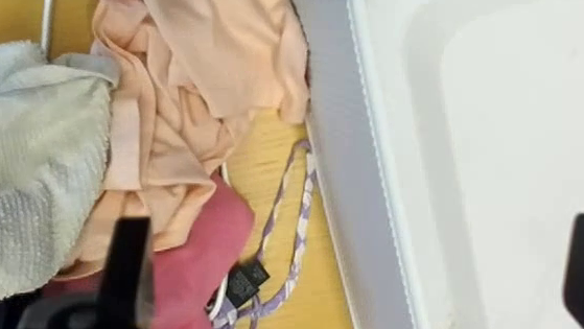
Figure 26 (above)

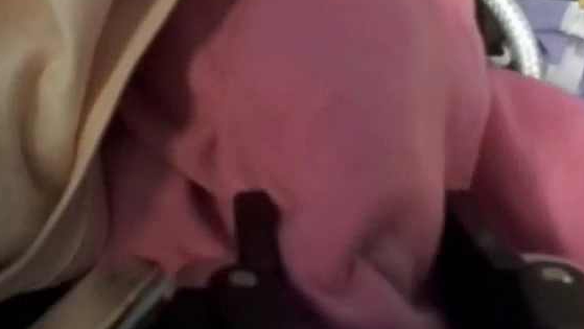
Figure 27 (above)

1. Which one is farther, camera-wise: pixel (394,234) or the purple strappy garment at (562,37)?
The purple strappy garment at (562,37).
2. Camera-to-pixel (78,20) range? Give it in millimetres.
148 mm.
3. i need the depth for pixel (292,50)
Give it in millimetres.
150 mm.
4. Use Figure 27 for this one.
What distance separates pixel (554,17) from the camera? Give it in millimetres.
200 mm.
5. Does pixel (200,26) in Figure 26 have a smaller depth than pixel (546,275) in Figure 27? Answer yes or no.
No.
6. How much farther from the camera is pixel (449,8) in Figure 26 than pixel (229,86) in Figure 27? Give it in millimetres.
273 mm.
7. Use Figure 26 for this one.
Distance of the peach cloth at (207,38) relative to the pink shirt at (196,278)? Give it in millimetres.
174 mm.
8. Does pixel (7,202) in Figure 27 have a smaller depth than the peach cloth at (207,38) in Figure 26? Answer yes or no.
Yes.
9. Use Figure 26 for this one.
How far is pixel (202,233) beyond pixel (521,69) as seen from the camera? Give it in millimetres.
110 mm.
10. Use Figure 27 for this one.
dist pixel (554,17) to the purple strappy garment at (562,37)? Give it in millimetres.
6 mm.
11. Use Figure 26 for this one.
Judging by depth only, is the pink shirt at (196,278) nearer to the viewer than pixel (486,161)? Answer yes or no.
No.
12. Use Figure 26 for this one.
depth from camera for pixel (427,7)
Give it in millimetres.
426 mm.
